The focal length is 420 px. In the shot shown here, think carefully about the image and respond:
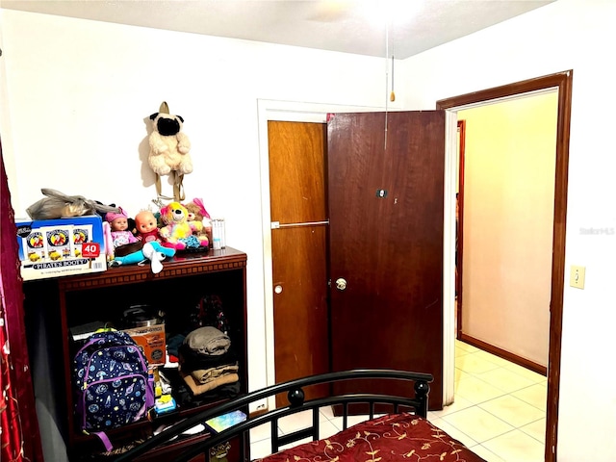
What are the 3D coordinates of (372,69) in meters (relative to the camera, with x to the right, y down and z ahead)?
(0.44, -1.10, 2.86)

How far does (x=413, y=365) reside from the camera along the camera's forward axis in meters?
2.79

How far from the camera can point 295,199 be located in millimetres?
2770

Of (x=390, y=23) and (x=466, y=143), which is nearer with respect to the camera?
(x=390, y=23)

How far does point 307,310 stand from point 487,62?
1888 millimetres

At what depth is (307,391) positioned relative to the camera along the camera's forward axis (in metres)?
2.91

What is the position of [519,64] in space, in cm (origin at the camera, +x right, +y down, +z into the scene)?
(112, -88, 221)

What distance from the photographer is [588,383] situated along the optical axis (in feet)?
6.61

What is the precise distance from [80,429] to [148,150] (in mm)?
1361

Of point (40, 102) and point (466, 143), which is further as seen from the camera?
point (466, 143)

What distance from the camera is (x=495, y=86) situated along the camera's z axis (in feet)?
7.68

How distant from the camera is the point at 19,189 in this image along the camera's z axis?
1.97 metres

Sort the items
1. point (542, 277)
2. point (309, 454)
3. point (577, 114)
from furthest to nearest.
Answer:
point (542, 277)
point (577, 114)
point (309, 454)

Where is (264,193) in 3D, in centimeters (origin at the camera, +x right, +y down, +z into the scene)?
(-27, -23, 260)

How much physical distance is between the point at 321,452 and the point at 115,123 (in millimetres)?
1845

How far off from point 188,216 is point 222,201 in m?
0.39

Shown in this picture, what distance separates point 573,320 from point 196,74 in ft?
7.75

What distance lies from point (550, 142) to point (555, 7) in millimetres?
1385

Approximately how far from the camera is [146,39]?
2209 mm

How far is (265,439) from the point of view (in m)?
2.59

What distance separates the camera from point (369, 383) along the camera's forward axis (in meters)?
2.78

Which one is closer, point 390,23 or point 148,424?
point 148,424

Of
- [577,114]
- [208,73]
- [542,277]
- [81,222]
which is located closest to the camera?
[81,222]
